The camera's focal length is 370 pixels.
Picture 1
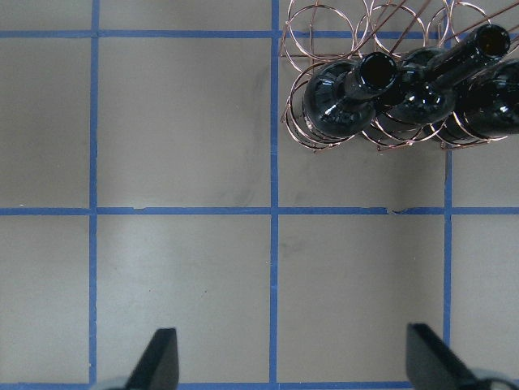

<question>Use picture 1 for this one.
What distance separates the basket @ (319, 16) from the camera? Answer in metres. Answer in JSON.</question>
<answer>{"result_m": 0.510}</answer>
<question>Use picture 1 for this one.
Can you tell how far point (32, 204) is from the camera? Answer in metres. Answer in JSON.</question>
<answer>{"result_m": 0.507}</answer>
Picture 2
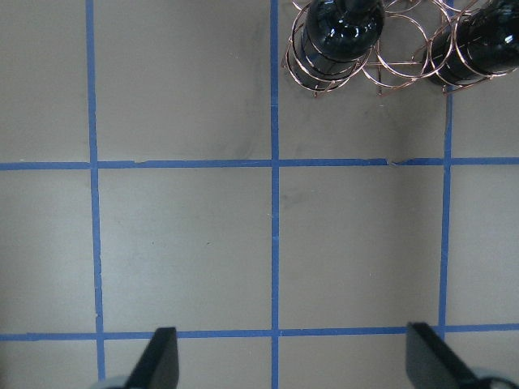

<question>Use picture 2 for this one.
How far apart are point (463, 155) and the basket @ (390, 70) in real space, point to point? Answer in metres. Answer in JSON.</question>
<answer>{"result_m": 0.168}</answer>
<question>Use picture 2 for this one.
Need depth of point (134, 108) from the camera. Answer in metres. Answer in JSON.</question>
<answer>{"result_m": 0.504}</answer>
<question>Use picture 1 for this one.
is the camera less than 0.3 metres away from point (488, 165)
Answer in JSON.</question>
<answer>{"result": false}</answer>
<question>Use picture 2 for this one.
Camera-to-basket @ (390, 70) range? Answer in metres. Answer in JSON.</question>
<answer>{"result_m": 0.464}</answer>
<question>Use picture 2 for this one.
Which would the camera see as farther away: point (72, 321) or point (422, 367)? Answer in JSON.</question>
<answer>{"result": "point (72, 321)"}</answer>
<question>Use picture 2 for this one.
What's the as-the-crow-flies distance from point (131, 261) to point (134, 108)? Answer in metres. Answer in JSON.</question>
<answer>{"result_m": 0.210}</answer>
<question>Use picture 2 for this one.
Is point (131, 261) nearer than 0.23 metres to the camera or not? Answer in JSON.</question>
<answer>{"result": false}</answer>
